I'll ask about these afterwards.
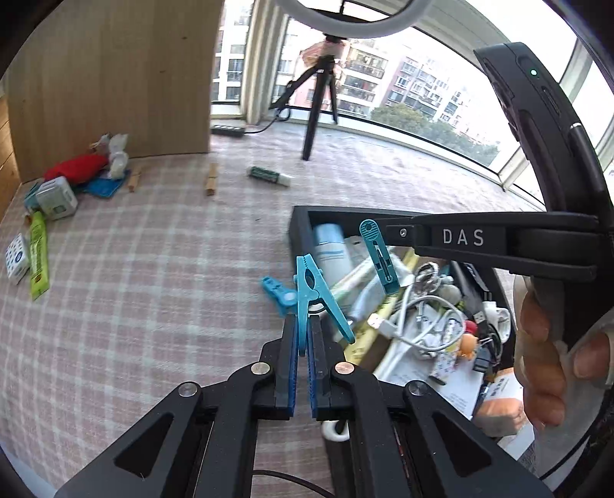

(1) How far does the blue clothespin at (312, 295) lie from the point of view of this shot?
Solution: 12.5 cm
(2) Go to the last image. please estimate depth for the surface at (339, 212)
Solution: 26.9 cm
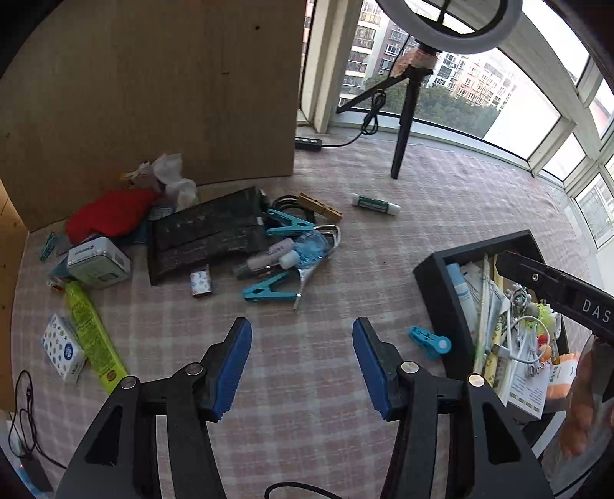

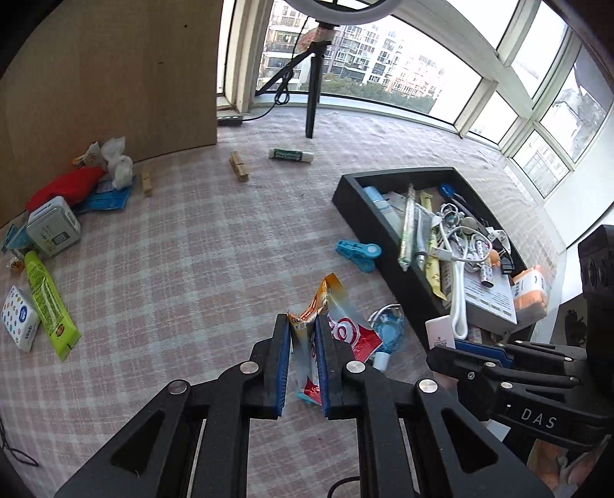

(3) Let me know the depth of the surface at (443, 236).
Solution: 27.3 cm
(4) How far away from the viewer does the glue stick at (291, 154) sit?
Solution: 33.2 cm
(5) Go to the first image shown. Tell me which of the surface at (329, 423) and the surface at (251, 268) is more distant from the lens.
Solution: The surface at (251, 268)
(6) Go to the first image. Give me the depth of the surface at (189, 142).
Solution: 32.2 cm
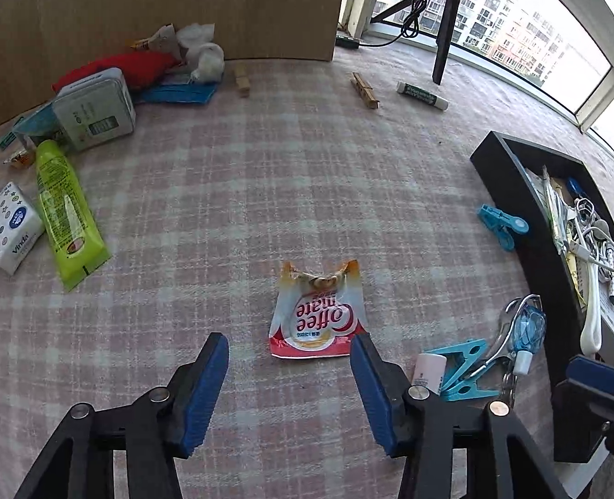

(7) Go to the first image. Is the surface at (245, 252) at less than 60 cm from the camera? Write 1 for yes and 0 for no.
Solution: 1
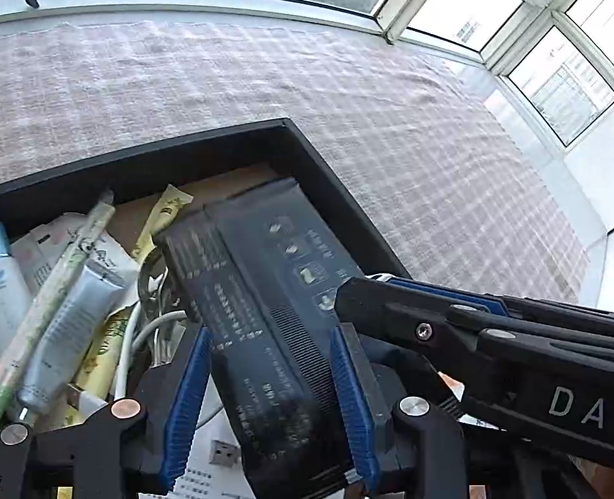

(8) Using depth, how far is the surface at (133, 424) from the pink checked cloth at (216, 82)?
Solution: 40.6 cm
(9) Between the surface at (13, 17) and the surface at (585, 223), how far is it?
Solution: 132.6 cm
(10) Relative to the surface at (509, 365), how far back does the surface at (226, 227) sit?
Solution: 7.9 cm
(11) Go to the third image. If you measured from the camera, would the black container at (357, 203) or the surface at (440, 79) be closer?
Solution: The black container at (357, 203)
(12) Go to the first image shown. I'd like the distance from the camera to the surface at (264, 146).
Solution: 38.0 cm
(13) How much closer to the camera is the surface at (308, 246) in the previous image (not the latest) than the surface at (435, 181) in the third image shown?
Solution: 20.5 cm
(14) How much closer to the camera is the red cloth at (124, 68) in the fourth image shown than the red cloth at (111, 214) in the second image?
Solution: 2.8 cm
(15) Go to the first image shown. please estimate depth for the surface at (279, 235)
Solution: 29.0 cm
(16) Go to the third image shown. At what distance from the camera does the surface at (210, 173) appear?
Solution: 29.3 cm
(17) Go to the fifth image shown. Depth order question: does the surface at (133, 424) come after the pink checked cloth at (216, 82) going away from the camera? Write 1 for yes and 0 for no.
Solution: 0
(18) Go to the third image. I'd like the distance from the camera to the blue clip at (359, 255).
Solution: 27.1 cm
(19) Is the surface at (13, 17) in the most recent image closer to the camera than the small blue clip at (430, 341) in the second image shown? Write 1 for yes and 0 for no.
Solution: 0
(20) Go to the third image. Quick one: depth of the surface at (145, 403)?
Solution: 14.5 cm
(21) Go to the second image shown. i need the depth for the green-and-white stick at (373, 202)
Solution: 29.8 cm
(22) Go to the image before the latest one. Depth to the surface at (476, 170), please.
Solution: 26.4 cm
